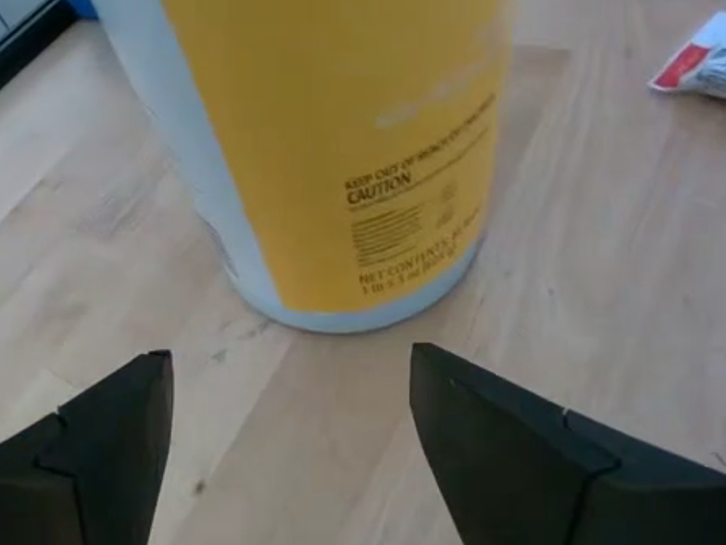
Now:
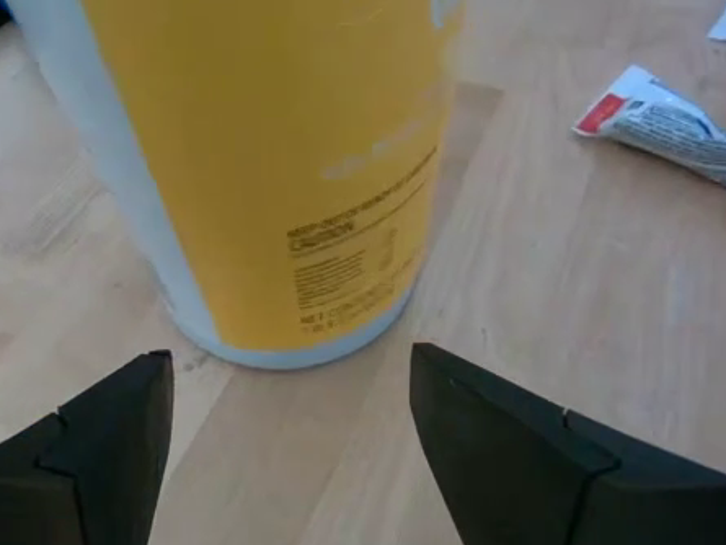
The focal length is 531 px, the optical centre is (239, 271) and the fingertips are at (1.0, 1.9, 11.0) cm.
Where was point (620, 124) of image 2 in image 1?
[704, 75]
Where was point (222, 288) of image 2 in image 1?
[281, 245]
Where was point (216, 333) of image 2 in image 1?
[277, 297]
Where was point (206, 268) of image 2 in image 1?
[265, 224]
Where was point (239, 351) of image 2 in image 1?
[299, 314]
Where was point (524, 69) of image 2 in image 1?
[593, 26]
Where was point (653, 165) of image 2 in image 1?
out of view
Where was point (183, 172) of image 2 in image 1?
[241, 123]
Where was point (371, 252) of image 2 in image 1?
[428, 206]
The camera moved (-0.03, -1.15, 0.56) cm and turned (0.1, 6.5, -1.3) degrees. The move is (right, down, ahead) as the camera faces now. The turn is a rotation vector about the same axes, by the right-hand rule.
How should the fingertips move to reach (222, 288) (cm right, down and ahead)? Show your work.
Match in image 1: (281, 245)
Lens distortion: small
With the camera's turn undone = (281, 245) rotated by (-0.1, -6.5, 1.3) degrees = (221, 246)
Shift in y = 246 - 288 = -42 px
Pixels from centre = 246 - 271 = -25 px
Depth = (focal length * move down - pixels from centre * move ahead) / shift = (531 * (-1.15) - (-25) * 0.56) / (-42) = (-610.65 - (-14)) / (-42) = -596.65 / (-42) = 14.2 cm
Right of the camera = (x - centre x) * depth / focal length = (222 - 239) * 14.2 / 531 = -0.5 cm
Down from the camera = (y - centre y) * depth / focal length = (288 - 271) * 14.2 / 531 = 0.5 cm
From the fingertips = (right, down, depth) - fingertips = (-0.5, 0.5, 14.2) - (1.0, 1.9, 11.0) = (-1.5, -1.4, 3.2) cm
If I closed now, would that point be between the fingertips? no
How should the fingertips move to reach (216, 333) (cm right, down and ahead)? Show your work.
Match in image 1: (277, 297)
Lens distortion: small
With the camera's turn undone = (277, 297) rotated by (-0.1, -6.5, 1.3) degrees = (216, 298)
Shift in y = 298 - 333 = -35 px
Pixels from centre = 298 - 271 = 27 px
Depth = (focal length * move down - pixels from centre * move ahead) / shift = (531 * (-1.15) - 27 * 0.56) / (-35) = (-610.65 - 15.12) / (-35) = -625.77 / (-35) = 17.9 cm
Right of the camera = (x - centre x) * depth / focal length = (216 - 239) * 17.9 / 531 = -0.8 cm
Down from the camera = (y - centre y) * depth / focal length = (333 - 271) * 17.9 / 531 = 2.1 cm
From the fingertips = (right, down, depth) - fingertips = (-0.8, 2.1, 17.9) - (1.0, 1.9, 11.0) = (-1.8, 0.2, 6.9) cm
If I closed now, would that point be between the fingertips? no
